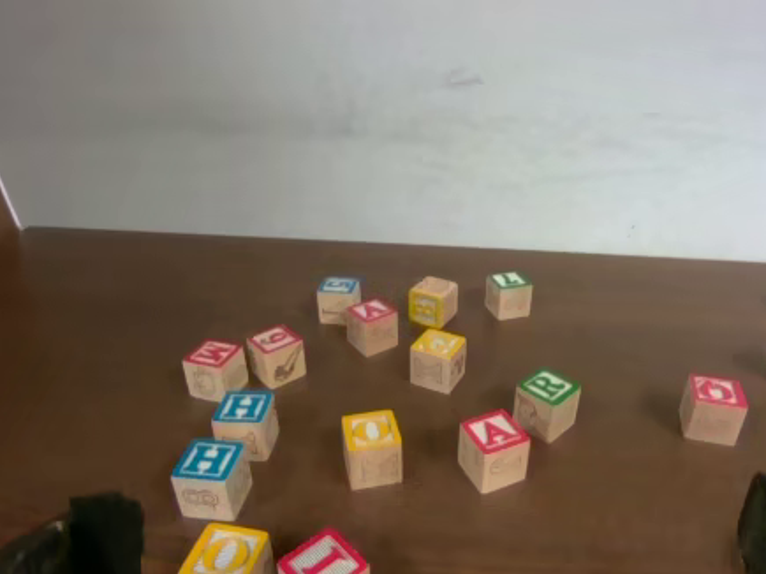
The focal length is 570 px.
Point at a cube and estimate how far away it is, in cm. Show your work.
Location: (213, 467)
Edge pixels: (173, 476), (250, 482)
Apparent size = √((250 − 173)² + (482 − 476)²) = 77 px
Real size ≈ 4.1 cm
Depth = focal length × real size / apparent size = 570 × 4.1 / 77 = 30.4 cm
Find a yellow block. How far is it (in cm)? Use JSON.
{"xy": [229, 546], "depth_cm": 25.4}
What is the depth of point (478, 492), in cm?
32.2
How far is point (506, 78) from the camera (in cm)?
53.7
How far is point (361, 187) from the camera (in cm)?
60.6
